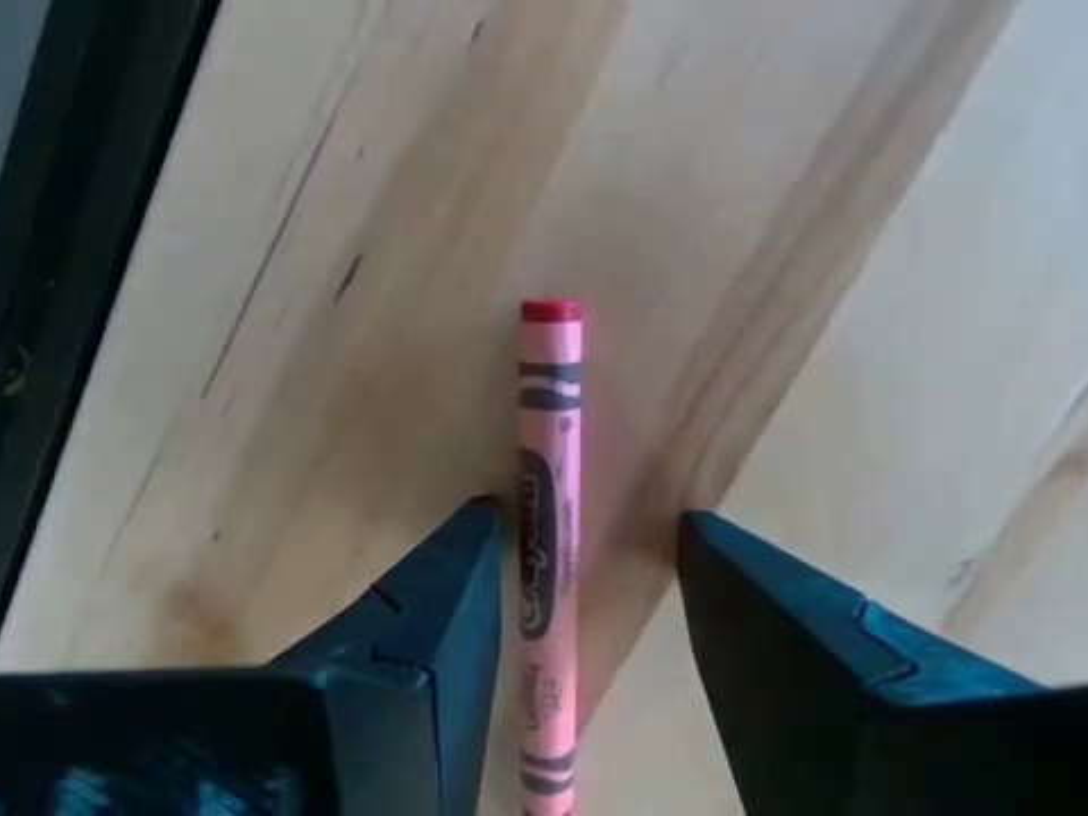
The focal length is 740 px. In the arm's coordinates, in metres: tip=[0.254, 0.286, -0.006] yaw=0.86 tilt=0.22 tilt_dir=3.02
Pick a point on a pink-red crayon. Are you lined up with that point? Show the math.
Pink-red crayon: pixel (549, 456)
Going straight down, the gripper lands at: (611, 531)
Gap right in the picture: about -0.009 m
Gap up in the picture: about 0.013 m
Picture right, in the arm's axes = (cos(yaw), sin(yaw)) = (cos(0.86), sin(0.86)) = (0.652, 0.758)
Picture up, in the arm's axes = (-sin(yaw), cos(yaw)) = (-0.758, 0.652)
Move = gap right * picture right + gap up * picture up = -0.009 * (0.652, 0.758) + 0.013 * (-0.758, 0.652) = (-0.016, 0.002) m
Target = tip + move = (0.254, 0.286) + (-0.016, 0.002) = (0.238, 0.288) m
Distance to move = sqrt((-0.016)^2 + 0.002^2) = 0.016 m
Lined up (within 0.02 m)? 0.016 < 0.02, so yes
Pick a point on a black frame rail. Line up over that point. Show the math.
Black frame rail: pixel (51, 338)
Going straight down, the gripper lands at: (611, 531)
Gap right in the picture: about -0.085 m
Gap up in the picture: about 0.028 m
Picture right, in the arm's axes = (cos(yaw), sin(yaw)) = (cos(0.86), sin(0.86)) = (0.652, 0.758)
Picture up, in the arm's axes = (-sin(yaw), cos(yaw)) = (-0.758, 0.652)
Move = gap right * picture right + gap up * picture up = -0.085 * (0.652, 0.758) + 0.028 * (-0.758, 0.652) = (-0.077, -0.046) m
Target = tip + move = (0.254, 0.286) + (-0.077, -0.046) = (0.177, 0.240) m
Distance to move = sqrt((-0.077)^2 + (-0.046)^2) = 0.090 m
Lined up before moving (within 0.02 m)? 0.090 >= 0.02, so no
